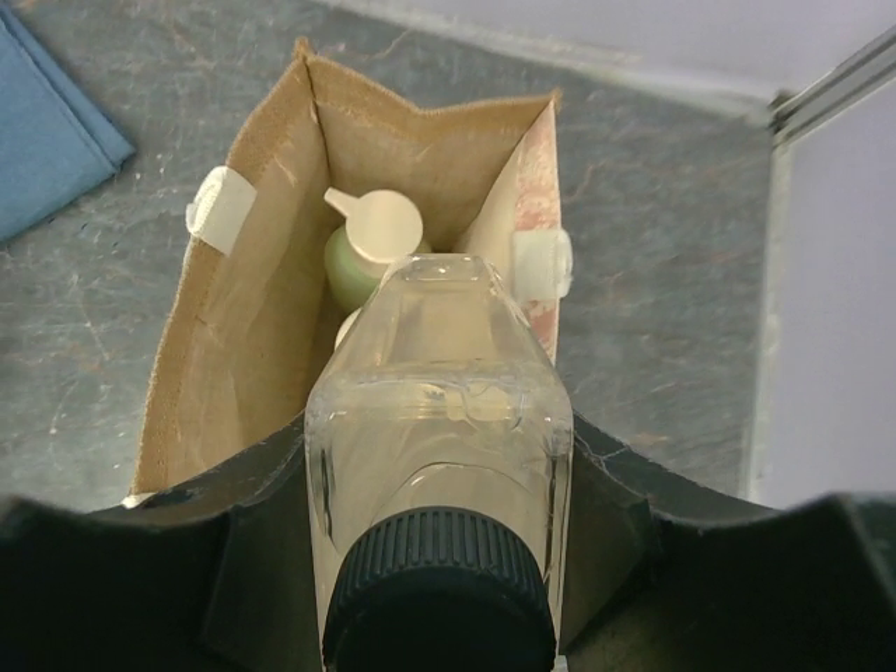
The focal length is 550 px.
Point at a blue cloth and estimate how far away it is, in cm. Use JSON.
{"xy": [60, 147], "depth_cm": 46.4}
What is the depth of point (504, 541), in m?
0.091
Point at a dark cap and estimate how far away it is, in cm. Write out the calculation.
Pixel: (440, 591)
Edge pixels: (335, 589), (543, 589)
Apparent size = 543 - 335 = 208 px
True size ≈ 3.4 cm
Depth = focal length · true size / apparent size = 550 · 3.4 / 208 = 9.0 cm
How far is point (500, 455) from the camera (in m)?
0.107
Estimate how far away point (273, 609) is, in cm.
7.8
